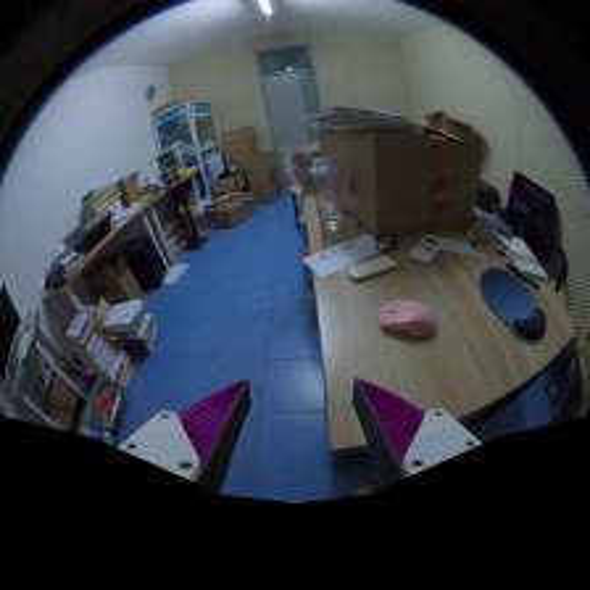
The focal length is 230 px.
Q1. If I'm looking through this camera, how far away is the wooden desk at (x=396, y=356)? I need it in centimeters. Digits only.
A1. 34.4

Q2. From where this photo was taken, how far away is the keyboard at (x=375, y=267)? I need it in centimeters. Digits only.
A2. 50.4

Q3. How far is the pink mouse at (x=406, y=317) from where the picture was taken? I need it in centimeters. Digits only.
A3. 36.4

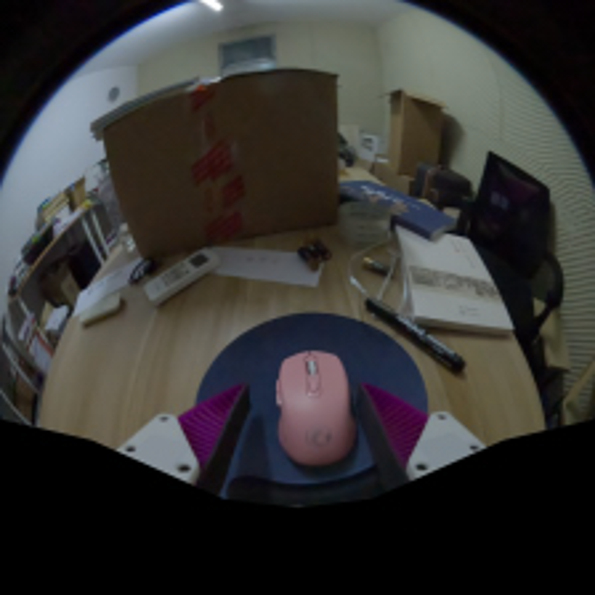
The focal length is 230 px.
Q4. If I'm looking through this camera, how far away is the black pen at (x=410, y=330)? I need it in centimeters. Digits only.
A4. 24.3

Q5. From where this photo was taken, how far away is the round dark mouse mat at (x=245, y=365)? I need it in centimeters. Digits only.
A5. 23.3

Q6. How far is the pink mouse at (x=312, y=410) from where the picture was taken? I need it in centimeters. Digits only.
A6. 16.3

